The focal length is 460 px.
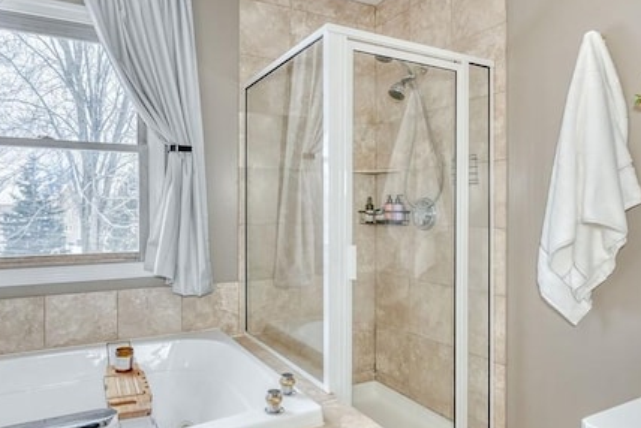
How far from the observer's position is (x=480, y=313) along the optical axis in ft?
7.35

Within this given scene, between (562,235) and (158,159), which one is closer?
(562,235)

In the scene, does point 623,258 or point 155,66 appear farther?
point 155,66

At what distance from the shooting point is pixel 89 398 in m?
2.00

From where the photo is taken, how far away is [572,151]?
1.78 meters

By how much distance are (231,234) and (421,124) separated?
3.88 feet

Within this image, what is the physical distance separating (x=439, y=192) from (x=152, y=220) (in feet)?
4.74

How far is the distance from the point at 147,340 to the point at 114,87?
4.24 feet

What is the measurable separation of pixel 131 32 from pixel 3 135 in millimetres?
776

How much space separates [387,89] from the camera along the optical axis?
2002 millimetres

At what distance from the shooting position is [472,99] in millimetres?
2216

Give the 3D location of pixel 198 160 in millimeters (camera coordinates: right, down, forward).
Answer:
(-641, -277, 2341)

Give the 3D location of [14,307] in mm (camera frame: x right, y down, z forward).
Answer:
(-1405, 429, 2004)

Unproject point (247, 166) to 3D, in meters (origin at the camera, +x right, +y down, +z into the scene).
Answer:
(-0.42, -0.27, 2.55)

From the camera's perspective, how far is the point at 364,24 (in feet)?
9.86

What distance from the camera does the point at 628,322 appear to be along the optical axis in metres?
1.75

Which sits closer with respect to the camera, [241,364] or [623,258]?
[623,258]

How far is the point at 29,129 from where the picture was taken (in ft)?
6.77

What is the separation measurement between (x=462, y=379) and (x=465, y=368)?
0.05 meters

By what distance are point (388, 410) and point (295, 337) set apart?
529 mm

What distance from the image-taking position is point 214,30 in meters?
2.49
